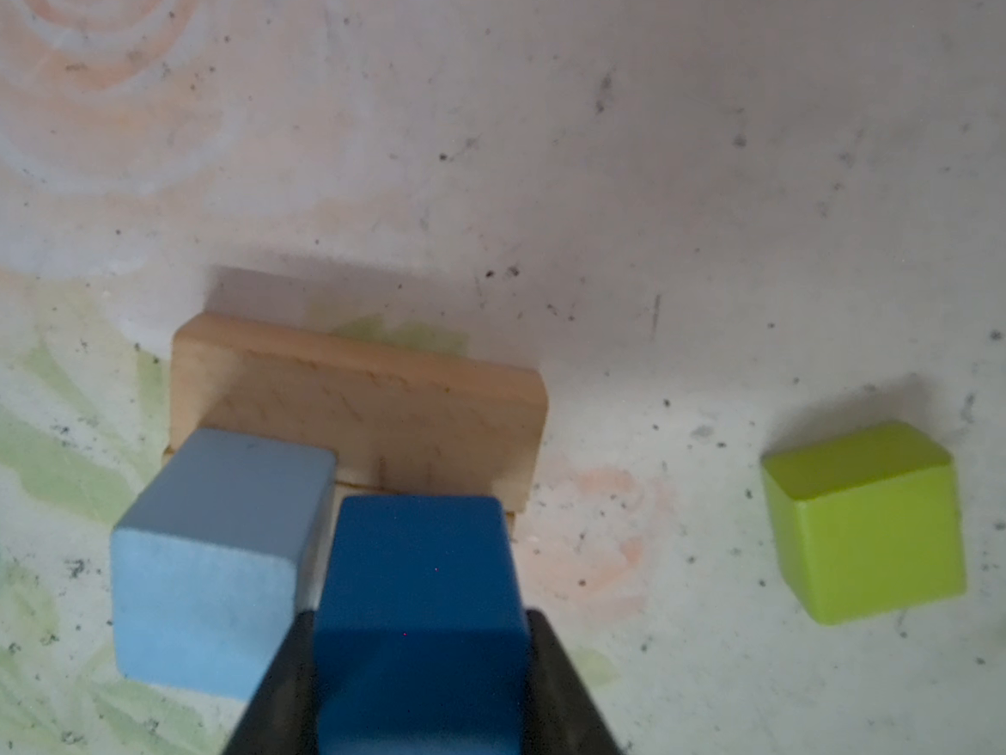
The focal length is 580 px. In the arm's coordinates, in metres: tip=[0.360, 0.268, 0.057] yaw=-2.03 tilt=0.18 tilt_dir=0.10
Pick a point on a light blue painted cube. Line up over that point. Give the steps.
Light blue painted cube: pixel (217, 561)
Going straight down, the gripper lands at: (412, 646)
Error right in the image ≈ -0.030 m
Error up in the image ≈ 0.015 m
Image right, in the arm's axes = (cos(yaw), sin(yaw)) = (cos(-2.03), sin(-2.03)) = (-0.443, -0.896)
Image up, in the arm's axes = (-sin(yaw), cos(yaw)) = (0.896, -0.443)
Move = error right × image right + error up × image up = -0.030 × (-0.443, -0.896) + 0.015 × (0.896, -0.443) = (0.027, 0.020) m
Goal = tip + move = (0.360, 0.268) + (0.027, 0.020) = (0.387, 0.288) m
Distance to move = √(0.027² + 0.020²) = 0.034 m
Lined up before the move (within 0.02 m)? 0.034 ≥ 0.02, so no
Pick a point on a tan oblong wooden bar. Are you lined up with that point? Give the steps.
Tan oblong wooden bar: pixel (359, 410)
Going straight down, the gripper lands at: (412, 646)
Error right in the image ≈ -0.013 m
Error up in the image ≈ 0.025 m
Image right, in the arm's axes = (cos(yaw), sin(yaw)) = (cos(-2.03), sin(-2.03)) = (-0.443, -0.896)
Image up, in the arm's axes = (-sin(yaw), cos(yaw)) = (0.896, -0.443)
Move = error right × image right + error up × image up = -0.013 × (-0.443, -0.896) + 0.025 × (0.896, -0.443) = (0.028, 0.001) m
Goal = tip + move = (0.360, 0.268) + (0.028, 0.001) = (0.388, 0.269) m
Distance to move = √(0.028² + 0.001²) = 0.028 m
Lined up (within 0.02 m)? 0.028 ≥ 0.02, so no
